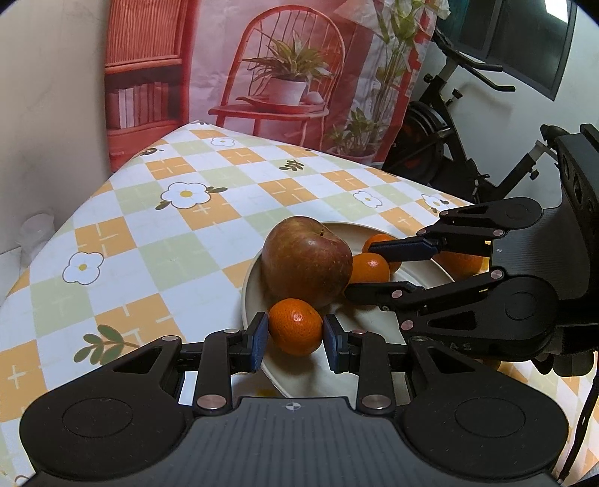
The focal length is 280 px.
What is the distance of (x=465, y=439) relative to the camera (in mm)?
42

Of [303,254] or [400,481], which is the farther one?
[303,254]

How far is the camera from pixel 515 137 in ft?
3.38

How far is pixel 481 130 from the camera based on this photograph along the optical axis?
1.18 meters

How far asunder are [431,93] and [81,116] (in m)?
1.50

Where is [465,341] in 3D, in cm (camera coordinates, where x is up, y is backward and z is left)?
(-4.2, -11.2, -8.3)

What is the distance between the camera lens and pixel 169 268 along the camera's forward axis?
0.21m

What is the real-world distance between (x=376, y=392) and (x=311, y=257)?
0.12 m

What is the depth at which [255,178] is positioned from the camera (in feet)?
1.16

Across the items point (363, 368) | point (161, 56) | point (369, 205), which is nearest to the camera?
point (363, 368)

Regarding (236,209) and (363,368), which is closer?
(363,368)

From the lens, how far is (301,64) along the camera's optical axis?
72.5 centimetres

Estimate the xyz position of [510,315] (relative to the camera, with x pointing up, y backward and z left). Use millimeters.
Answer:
(-30, -104, -106)

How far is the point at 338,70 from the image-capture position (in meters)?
0.82

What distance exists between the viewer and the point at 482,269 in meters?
0.26

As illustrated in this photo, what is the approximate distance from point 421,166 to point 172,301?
141.7cm

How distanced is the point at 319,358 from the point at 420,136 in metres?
1.38

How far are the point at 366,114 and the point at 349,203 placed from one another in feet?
2.92

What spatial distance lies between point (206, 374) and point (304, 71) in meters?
0.91

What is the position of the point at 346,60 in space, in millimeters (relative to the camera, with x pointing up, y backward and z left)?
(673, -800, -185)

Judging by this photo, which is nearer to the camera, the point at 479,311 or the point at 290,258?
the point at 479,311

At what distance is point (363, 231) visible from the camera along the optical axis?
0.27 m

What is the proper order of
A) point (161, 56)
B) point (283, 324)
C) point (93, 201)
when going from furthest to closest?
1. point (161, 56)
2. point (93, 201)
3. point (283, 324)
